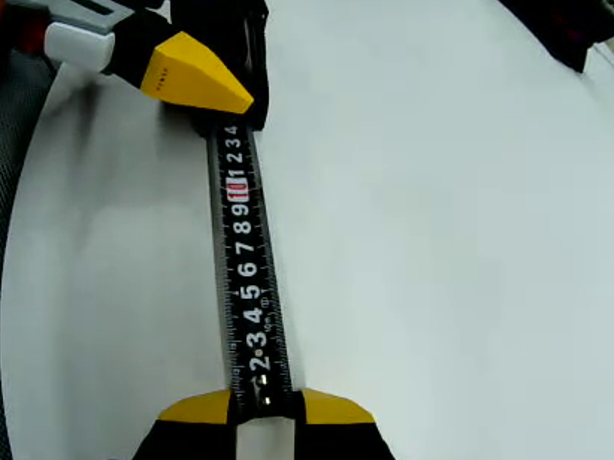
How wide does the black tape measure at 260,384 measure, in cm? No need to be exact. 2 cm
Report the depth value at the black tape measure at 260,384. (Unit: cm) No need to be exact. 11 cm
